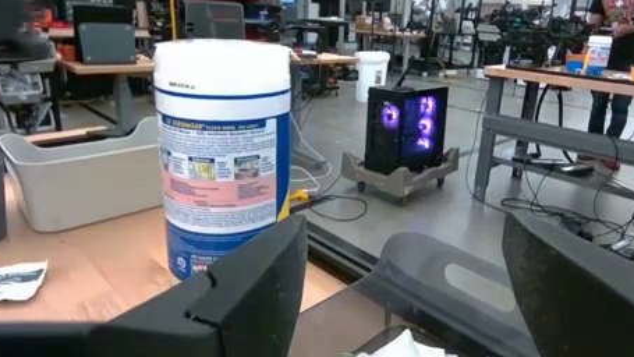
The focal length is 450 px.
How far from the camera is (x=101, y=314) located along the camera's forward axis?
39.7 cm

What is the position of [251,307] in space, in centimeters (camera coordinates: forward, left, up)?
(7.1, 1.0, -1.9)

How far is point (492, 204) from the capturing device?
2.79m

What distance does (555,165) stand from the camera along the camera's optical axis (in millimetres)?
2796

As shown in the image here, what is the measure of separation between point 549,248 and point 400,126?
8.789 feet

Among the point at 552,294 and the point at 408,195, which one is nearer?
the point at 552,294

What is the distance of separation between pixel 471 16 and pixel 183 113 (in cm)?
515.4

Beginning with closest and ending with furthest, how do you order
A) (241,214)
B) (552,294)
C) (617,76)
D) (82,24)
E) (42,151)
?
(552,294), (241,214), (42,151), (617,76), (82,24)

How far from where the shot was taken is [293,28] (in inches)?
189.72

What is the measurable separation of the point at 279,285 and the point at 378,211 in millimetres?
2632

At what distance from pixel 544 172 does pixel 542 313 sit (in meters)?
2.92

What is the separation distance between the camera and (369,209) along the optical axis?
2.71 meters

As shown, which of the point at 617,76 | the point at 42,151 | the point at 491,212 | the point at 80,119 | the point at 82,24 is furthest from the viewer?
the point at 80,119

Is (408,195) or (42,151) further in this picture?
(408,195)

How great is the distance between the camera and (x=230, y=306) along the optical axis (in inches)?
2.55

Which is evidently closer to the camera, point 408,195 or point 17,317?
point 17,317

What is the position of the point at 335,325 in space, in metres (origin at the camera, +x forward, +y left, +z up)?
(0.340, -0.014, -0.108)

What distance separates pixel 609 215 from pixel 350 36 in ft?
11.35

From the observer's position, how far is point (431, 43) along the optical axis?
4819mm

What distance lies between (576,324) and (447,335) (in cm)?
29.8

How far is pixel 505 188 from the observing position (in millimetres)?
3012

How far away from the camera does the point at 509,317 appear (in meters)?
0.32

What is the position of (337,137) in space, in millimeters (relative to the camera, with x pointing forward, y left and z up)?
(3874, -187, 356)
